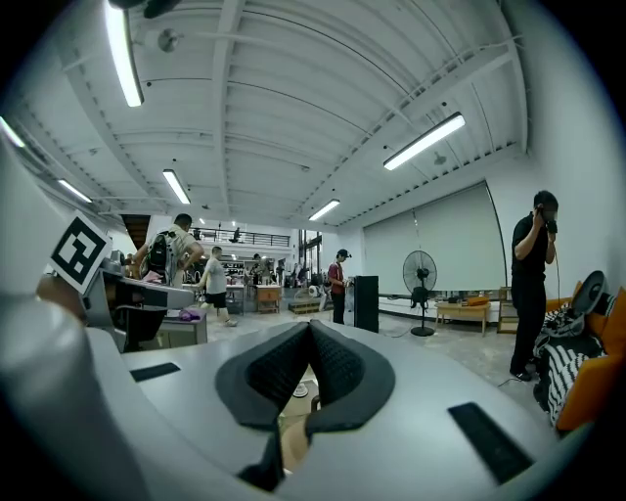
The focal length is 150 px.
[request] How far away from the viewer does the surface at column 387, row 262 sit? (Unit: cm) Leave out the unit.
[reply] 365.0
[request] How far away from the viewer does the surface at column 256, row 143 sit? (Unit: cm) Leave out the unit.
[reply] 172.9
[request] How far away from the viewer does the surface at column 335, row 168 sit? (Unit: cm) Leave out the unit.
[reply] 234.7
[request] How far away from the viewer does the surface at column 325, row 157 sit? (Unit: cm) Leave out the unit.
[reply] 207.4
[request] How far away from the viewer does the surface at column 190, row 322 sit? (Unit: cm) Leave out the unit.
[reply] 81.0
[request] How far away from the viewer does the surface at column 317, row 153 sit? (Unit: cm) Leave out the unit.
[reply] 199.0
